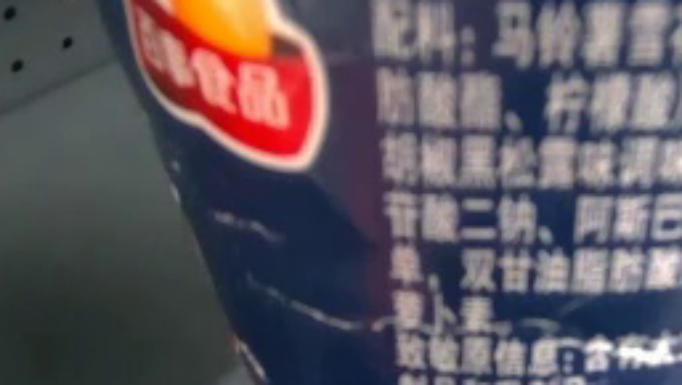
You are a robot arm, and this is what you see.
Estimate how far from the lens the surface at [1, 27] is.
(A) 344 millimetres
(B) 194 millimetres
A
Estimate how far from the lens the surface at [144, 264] is.
(A) 325 millimetres
(B) 226 millimetres
A
How far is the surface at [1, 27] to the surface at [65, 179]?
(A) 59 millimetres
(B) 169 millimetres
(C) 99 millimetres
A
